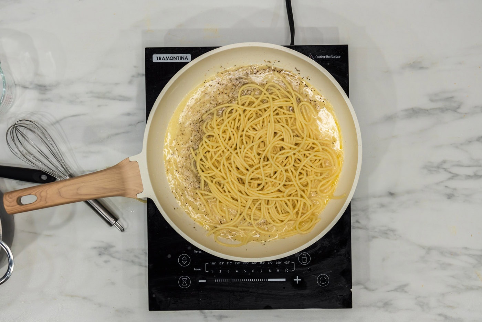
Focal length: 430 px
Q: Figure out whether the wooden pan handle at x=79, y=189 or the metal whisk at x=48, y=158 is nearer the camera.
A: The wooden pan handle.
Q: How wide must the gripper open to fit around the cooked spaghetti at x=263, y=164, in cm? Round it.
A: 23 cm.
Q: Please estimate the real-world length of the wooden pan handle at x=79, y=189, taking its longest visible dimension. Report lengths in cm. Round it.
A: 18 cm.
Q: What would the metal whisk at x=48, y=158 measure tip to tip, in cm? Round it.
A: 23 cm.
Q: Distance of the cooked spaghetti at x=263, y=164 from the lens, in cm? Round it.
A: 60 cm.
